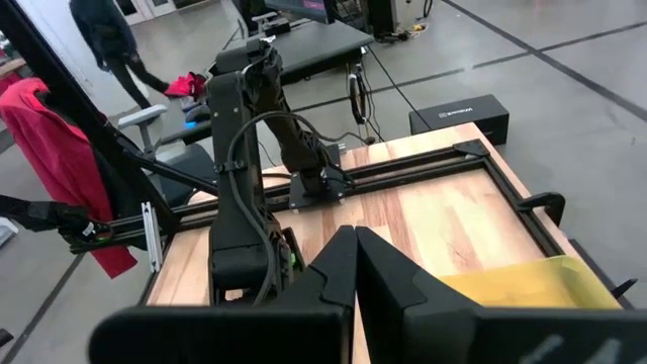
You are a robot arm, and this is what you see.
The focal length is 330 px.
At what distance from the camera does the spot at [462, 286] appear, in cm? It's roughly 46.3 cm from the lens.
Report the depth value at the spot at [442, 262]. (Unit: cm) Somewhere near 55.3 cm.
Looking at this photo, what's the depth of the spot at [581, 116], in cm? Roughly 209.9 cm.
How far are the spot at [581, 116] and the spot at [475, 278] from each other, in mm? About 2263 mm, straight-line.
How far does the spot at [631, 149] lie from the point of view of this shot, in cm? It's 179.6 cm away.
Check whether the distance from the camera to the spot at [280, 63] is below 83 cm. yes
